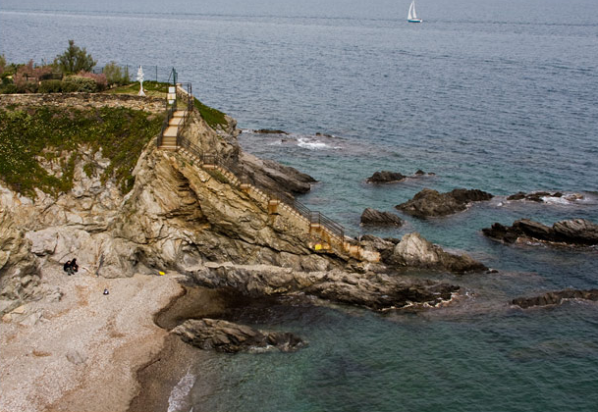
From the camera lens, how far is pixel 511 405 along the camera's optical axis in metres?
34.8

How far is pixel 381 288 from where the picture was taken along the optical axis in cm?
4684

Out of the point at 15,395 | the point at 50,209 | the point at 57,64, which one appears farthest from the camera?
the point at 57,64

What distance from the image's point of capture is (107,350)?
40.0 metres

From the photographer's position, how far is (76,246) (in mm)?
48500

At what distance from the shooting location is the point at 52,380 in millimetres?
36633

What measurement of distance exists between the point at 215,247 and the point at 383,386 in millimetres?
18937

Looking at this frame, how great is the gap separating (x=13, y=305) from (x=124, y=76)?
3002 centimetres

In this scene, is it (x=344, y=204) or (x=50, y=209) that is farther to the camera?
(x=344, y=204)

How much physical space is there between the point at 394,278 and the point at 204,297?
47.0 ft

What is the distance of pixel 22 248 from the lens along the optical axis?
4314 cm

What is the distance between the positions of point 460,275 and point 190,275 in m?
21.3

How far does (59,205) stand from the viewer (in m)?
50.8

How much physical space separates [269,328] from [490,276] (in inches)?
746

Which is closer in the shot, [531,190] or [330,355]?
[330,355]

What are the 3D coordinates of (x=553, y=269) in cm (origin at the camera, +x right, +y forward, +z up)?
(2072, 5141, -516)

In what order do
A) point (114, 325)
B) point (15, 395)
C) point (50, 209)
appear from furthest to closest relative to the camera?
1. point (50, 209)
2. point (114, 325)
3. point (15, 395)

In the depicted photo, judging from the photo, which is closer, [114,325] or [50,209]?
[114,325]

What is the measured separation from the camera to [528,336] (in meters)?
41.6

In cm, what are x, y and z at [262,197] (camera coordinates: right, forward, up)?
(-286, 5028, 66)

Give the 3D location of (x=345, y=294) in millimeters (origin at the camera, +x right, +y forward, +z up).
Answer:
(3404, 46920, -6548)

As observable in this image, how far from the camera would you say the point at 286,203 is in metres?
51.4

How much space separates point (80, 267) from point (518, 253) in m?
36.0
